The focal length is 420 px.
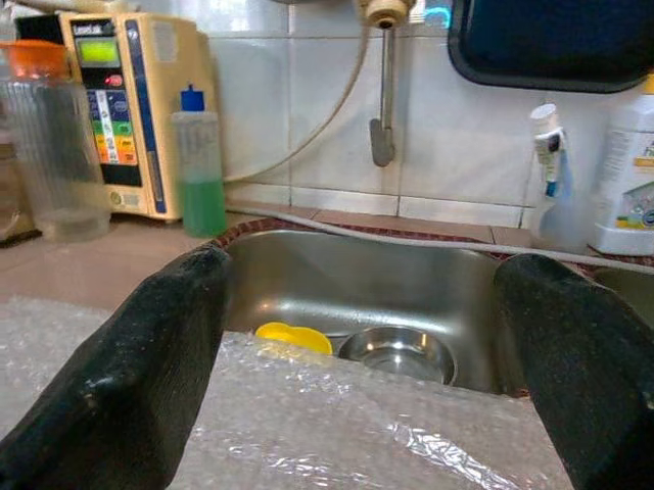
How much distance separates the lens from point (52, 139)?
521 millimetres

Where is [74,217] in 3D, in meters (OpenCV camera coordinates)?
(-0.344, -0.031, 0.559)

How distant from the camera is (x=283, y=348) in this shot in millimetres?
316

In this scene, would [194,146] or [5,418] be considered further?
[194,146]

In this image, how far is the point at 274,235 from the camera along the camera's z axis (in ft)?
2.12

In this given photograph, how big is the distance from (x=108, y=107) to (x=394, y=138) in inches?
16.30

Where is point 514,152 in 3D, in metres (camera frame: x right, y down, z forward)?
(0.282, -0.132, 0.612)

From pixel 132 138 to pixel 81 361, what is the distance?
0.57 metres

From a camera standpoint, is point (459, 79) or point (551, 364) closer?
point (551, 364)

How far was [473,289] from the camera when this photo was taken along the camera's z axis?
58.2 centimetres

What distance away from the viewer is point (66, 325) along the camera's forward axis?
0.35m

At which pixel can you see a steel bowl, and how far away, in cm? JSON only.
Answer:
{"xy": [396, 354], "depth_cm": 59.0}

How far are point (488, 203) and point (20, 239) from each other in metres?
0.68

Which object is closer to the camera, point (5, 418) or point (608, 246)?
point (5, 418)

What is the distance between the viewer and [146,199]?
591mm

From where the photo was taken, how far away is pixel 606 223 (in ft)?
1.78

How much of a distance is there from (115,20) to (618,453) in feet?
2.05

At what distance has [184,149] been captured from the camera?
54.1 centimetres
